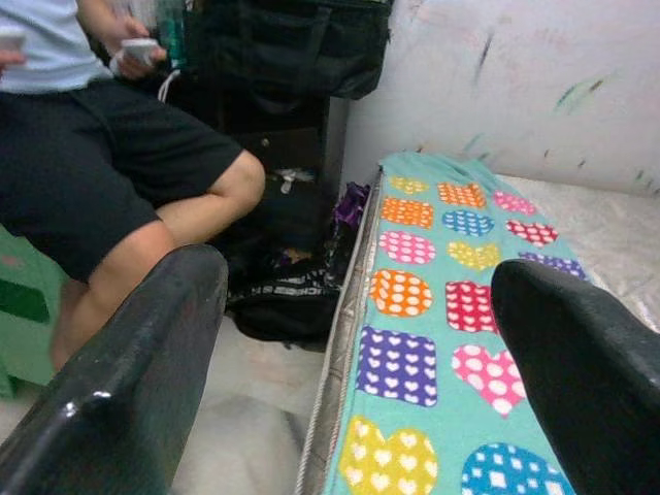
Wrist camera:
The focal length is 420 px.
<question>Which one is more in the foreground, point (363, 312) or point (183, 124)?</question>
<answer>Point (363, 312).</answer>
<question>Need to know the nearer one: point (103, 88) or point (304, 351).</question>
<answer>Point (103, 88).</answer>
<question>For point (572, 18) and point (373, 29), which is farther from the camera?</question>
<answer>Point (572, 18).</answer>
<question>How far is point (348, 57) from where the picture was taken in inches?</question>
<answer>Approximately 38.6 inches.</answer>
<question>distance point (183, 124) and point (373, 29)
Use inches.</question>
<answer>Approximately 19.4 inches.</answer>
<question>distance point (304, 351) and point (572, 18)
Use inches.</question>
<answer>Approximately 46.8 inches.</answer>
